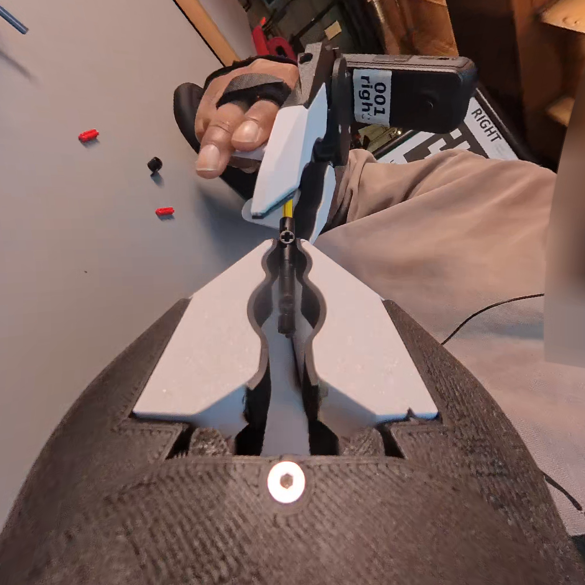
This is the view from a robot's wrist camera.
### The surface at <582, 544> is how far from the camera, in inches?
7.0 in

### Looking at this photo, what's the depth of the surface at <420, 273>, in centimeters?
28.2 cm

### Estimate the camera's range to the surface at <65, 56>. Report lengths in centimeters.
19.5 cm

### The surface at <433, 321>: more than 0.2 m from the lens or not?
yes

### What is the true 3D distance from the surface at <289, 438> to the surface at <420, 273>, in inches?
7.0 in

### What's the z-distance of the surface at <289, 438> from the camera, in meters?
0.215 m

